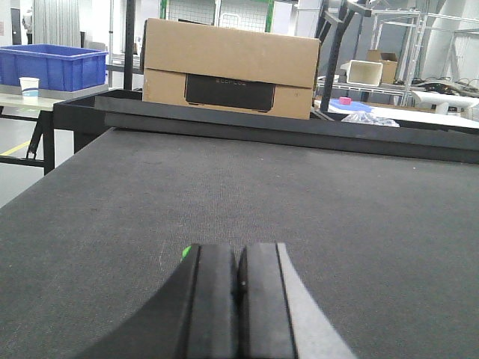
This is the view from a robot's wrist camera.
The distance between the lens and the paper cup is 1.31 m.
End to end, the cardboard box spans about 0.44 m.
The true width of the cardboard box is 0.21 m.
